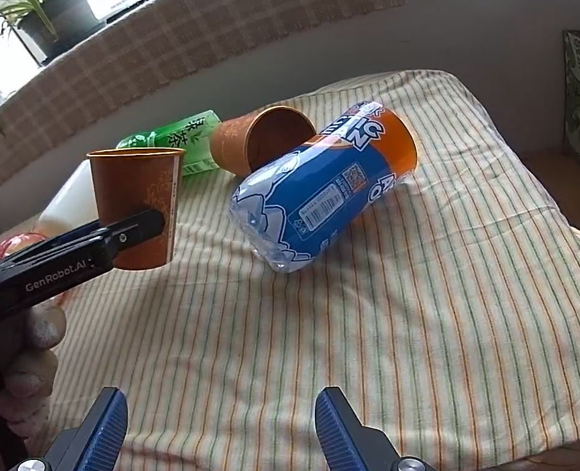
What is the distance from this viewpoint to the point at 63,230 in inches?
12.52

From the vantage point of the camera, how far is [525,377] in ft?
0.499

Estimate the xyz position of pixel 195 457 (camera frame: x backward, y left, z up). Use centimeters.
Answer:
(-17.0, 4.7, -11.6)

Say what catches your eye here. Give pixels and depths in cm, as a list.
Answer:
- striped tablecloth (414,287): 21.1 cm

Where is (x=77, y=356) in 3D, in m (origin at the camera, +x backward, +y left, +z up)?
(-0.260, 0.170, -0.095)

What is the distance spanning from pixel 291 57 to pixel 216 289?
1.282 ft

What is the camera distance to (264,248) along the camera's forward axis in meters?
0.228

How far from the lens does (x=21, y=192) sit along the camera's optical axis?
61.7cm

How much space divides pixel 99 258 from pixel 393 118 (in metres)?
0.199

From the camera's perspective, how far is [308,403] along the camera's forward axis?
18.0cm

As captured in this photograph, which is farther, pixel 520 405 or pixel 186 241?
pixel 186 241

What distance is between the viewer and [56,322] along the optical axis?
7.28 inches

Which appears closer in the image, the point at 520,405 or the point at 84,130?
the point at 520,405

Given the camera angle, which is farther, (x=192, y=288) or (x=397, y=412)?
(x=192, y=288)

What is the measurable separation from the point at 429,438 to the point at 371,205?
6.54 inches

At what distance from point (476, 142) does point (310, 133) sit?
14.3 centimetres

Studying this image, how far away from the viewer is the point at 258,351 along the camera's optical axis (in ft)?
0.703

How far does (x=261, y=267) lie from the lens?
0.871 ft
